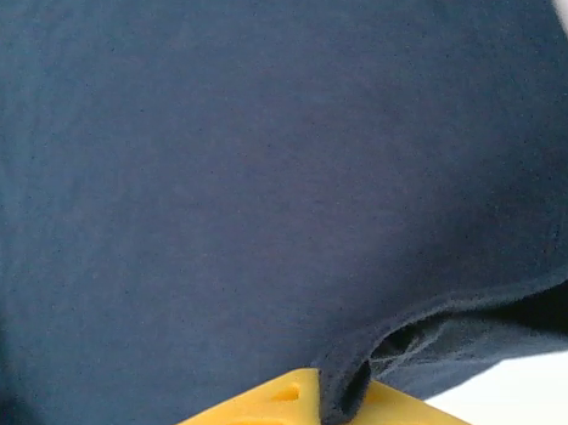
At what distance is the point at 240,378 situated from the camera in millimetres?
237

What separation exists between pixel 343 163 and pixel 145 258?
15.8 centimetres

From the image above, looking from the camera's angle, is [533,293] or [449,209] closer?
[533,293]

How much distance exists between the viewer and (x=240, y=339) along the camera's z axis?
9.31 inches

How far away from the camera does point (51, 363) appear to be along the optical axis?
0.41m

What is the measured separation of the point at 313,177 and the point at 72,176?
0.776 feet

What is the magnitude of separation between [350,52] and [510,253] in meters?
0.10

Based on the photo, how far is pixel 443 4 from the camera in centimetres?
15.9

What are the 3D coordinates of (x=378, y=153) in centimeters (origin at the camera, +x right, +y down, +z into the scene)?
(3.6, -2.2, 17.9)

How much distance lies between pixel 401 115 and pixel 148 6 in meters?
0.19

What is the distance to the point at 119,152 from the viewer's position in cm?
31.7

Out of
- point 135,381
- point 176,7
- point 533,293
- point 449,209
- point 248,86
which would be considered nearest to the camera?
point 533,293

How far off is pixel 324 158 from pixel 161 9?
0.491 ft

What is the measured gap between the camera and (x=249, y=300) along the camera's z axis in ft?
0.76

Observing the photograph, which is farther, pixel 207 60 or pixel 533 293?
pixel 207 60

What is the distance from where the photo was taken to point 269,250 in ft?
0.73

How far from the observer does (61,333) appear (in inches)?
15.35

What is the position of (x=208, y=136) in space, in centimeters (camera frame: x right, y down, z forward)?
(-3.8, -3.9, 25.1)

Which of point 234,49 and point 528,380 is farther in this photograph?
point 234,49

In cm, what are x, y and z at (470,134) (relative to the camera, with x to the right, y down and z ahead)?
(6.1, -2.6, 15.3)

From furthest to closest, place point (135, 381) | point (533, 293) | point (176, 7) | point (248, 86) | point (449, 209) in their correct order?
point (135, 381), point (176, 7), point (248, 86), point (449, 209), point (533, 293)

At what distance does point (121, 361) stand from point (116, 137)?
14.7 cm

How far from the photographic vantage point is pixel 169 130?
276mm
